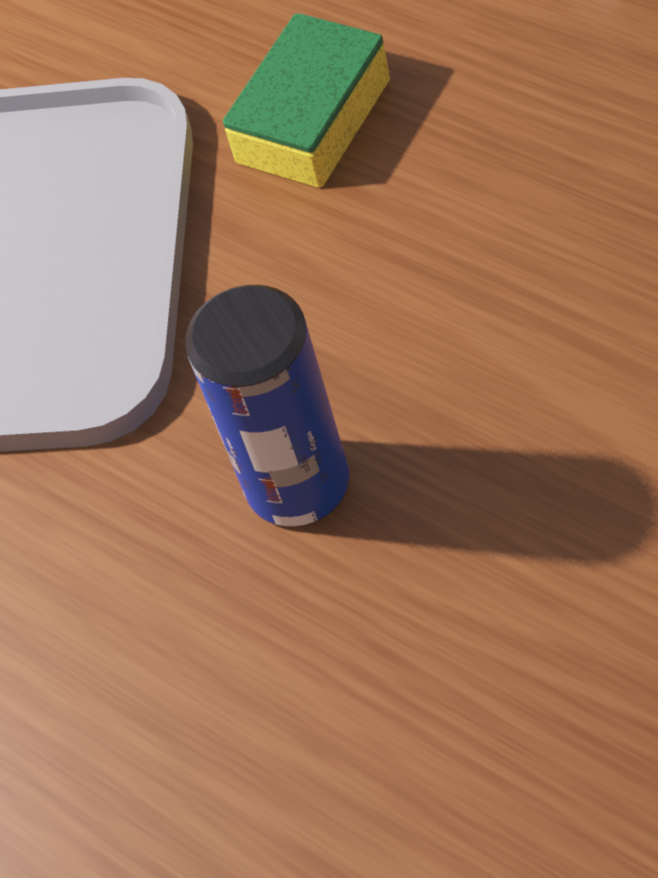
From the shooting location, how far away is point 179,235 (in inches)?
35.34

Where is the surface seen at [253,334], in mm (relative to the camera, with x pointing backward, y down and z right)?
(-699, -44, -32)

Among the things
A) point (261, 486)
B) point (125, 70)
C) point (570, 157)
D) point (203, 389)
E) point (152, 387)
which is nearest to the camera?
point (203, 389)

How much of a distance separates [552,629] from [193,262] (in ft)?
0.967

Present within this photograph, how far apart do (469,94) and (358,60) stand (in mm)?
69

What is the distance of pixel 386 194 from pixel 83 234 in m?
0.171

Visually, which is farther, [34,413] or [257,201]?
[257,201]

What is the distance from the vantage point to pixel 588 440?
0.800 meters

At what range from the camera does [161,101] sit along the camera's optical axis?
953mm

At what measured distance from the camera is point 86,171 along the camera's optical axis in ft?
3.092

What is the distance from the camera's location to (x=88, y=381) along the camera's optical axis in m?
0.864

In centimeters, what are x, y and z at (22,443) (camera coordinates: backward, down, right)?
(-84.5, 0.2, -15.8)

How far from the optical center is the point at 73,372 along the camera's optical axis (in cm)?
86.8

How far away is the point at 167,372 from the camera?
0.855 m

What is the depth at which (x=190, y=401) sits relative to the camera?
33.47 inches

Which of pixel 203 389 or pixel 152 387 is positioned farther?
pixel 152 387

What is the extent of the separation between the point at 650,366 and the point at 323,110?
23.1 centimetres
